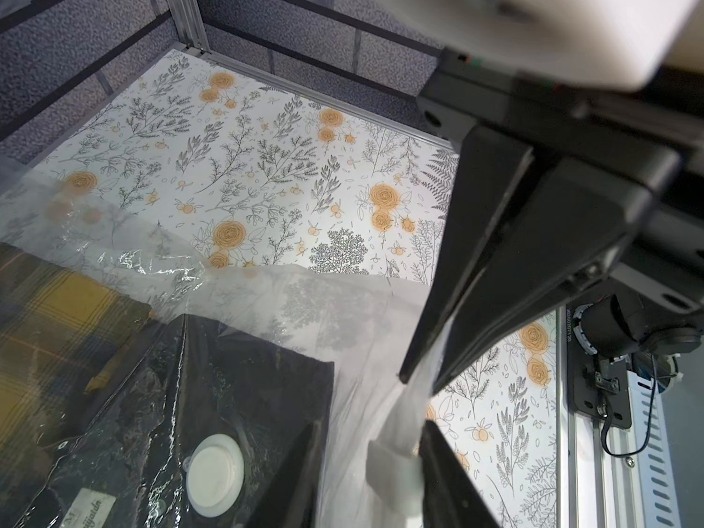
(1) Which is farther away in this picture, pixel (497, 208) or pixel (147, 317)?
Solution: pixel (147, 317)
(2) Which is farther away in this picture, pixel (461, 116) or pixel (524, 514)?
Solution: pixel (524, 514)
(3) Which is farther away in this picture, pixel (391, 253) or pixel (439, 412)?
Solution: pixel (391, 253)
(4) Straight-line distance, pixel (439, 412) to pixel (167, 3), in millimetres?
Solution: approximately 750 mm
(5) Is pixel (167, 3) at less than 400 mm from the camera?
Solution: no
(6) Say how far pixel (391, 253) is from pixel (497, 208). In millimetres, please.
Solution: approximately 333 mm
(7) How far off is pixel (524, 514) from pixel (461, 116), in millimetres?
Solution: approximately 366 mm
